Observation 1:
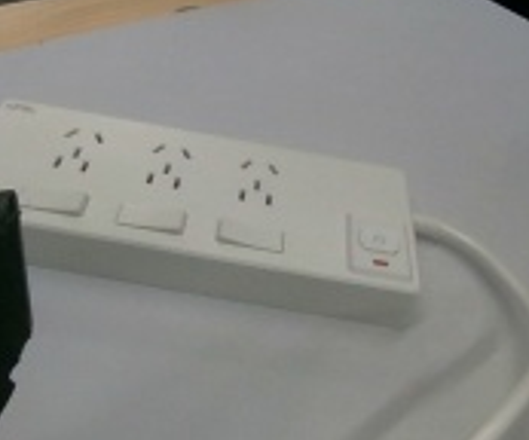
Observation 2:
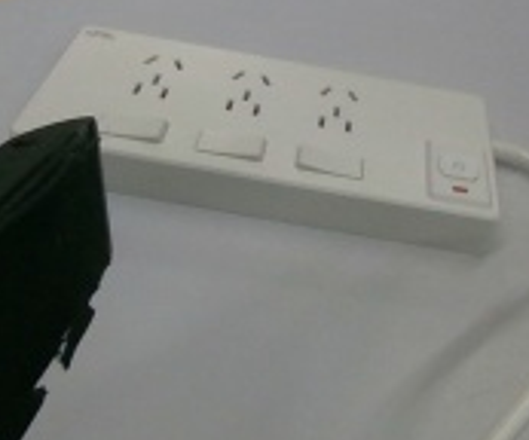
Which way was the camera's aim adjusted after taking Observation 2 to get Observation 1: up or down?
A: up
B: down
A
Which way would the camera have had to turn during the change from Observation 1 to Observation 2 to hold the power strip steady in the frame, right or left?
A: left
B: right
B
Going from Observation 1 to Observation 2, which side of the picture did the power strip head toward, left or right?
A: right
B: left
A
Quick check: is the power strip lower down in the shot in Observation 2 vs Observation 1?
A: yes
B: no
B
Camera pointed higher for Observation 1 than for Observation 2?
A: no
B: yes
B
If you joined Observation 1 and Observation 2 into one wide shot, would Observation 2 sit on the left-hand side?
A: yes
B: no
A
